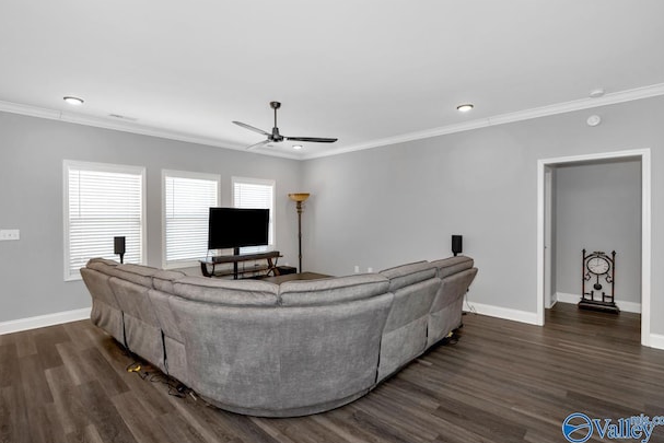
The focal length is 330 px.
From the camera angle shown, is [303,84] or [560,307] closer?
[303,84]

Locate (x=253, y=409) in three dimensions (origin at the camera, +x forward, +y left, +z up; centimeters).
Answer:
(233, 56, -133)

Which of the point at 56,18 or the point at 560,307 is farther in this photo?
the point at 560,307

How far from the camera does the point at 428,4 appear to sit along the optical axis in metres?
2.16

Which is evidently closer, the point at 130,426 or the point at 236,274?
the point at 130,426

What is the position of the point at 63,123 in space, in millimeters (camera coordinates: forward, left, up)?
(4355, 3589, 1317)

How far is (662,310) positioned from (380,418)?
3.48 m

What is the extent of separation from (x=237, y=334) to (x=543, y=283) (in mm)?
4011

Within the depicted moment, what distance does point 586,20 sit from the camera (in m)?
2.35

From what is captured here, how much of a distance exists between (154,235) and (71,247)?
106cm

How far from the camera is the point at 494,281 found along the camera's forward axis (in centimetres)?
475

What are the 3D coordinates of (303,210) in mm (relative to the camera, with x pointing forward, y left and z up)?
(7387, 641, 243)

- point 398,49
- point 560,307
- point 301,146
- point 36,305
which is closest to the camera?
point 398,49

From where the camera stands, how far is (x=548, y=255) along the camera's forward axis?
495cm

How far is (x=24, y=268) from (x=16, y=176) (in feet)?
3.77

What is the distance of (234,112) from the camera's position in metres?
4.26

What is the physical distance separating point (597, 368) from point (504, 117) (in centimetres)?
312

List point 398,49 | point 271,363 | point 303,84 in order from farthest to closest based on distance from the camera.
1. point 303,84
2. point 398,49
3. point 271,363

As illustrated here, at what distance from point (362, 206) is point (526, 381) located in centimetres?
396

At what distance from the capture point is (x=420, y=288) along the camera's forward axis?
280cm

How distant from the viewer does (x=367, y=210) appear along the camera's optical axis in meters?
6.24

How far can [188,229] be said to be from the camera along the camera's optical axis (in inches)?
221

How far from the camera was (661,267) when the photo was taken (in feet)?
11.9
